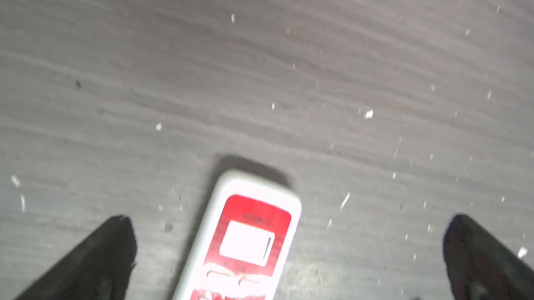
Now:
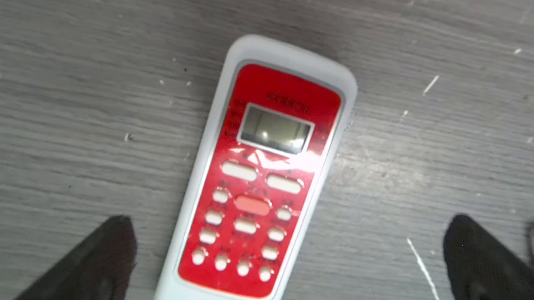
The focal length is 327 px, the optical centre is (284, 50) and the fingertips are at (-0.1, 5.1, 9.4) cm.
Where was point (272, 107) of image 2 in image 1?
[247, 224]
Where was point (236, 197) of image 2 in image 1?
out of view
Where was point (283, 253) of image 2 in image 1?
out of view
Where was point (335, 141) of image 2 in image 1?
[287, 247]
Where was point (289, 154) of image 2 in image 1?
[255, 261]
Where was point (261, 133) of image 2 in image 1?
[237, 245]
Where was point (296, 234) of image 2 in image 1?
out of view
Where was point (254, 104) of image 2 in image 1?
[234, 223]
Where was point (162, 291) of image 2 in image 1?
out of view
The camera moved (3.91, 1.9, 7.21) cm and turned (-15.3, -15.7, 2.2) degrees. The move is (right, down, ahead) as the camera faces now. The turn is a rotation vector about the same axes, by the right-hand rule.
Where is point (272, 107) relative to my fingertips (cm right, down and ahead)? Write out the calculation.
In image 1: (247, 224)
Lens distortion: small
Corrected for the turn = (247, 224) rotated by (15.3, 15.7, -2.2) degrees = (342, 124)
Parallax in x = 342 - 272 = 70 px
Pixels from centre = 342 - 284 = 58 px
Depth = (focal length · move right - pixels from centre · move ahead) / parallax = (327 · 3.91 - 58 · 7.21) / 70 = (1278.57 - 418.18) / 70 = 860.39 / 70 = 12.3 cm
Right of the camera ≈ -0.5 cm
Down from the camera ≈ 2.0 cm
From the fingertips = (right, down, depth) - fingertips = (-0.5, 2.0, 12.3) - (-0.1, 5.1, 9.4) = (-0.4, -3.1, 2.9) cm
Between the fingers? no
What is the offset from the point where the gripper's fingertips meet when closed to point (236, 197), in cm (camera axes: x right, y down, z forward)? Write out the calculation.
In image 1: out of view, so can't triangulate
Depth ≈ 13.1 cm
Right of the camera ≈ -1.9 cm
Down from the camera ≈ 5.5 cm
From the fingertips = (right, down, depth) - fingertips = (-1.9, 5.5, 13.1) - (-0.1, 5.1, 9.4) = (-1.8, 0.4, 3.7) cm
Between the fingers? no
